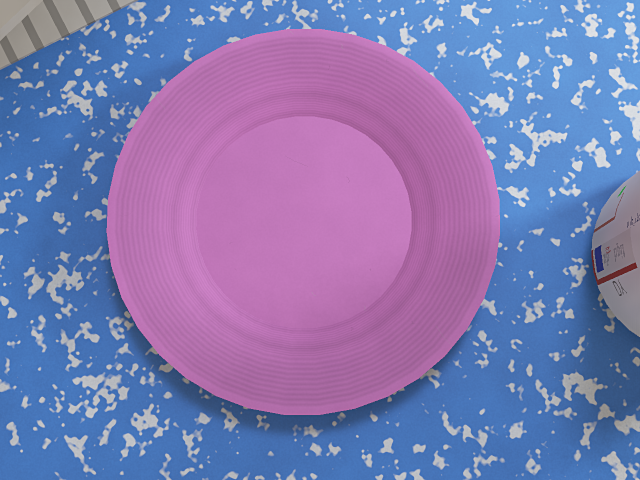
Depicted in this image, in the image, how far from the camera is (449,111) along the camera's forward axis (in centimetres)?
39.6

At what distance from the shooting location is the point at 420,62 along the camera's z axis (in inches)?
16.32

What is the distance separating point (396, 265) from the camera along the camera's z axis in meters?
0.40

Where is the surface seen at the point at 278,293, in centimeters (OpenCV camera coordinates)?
(-1.7, 2.2, 39.4)

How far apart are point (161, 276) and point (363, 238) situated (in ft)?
0.28

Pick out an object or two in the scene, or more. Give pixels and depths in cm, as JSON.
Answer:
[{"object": "plate", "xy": [303, 222], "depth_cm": 39.9}]

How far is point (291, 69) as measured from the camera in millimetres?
403

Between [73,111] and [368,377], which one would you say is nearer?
[368,377]

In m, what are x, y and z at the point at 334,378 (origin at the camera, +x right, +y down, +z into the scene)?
(0.006, 0.055, 0.380)

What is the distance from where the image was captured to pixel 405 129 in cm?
39.9

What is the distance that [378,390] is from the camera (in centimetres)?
37.7

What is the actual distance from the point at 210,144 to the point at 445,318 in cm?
12.2

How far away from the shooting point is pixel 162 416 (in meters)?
0.39

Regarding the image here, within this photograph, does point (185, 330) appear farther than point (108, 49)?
No

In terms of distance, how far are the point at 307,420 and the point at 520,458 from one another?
87mm

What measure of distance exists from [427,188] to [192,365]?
0.12 m

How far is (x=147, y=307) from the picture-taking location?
384 mm
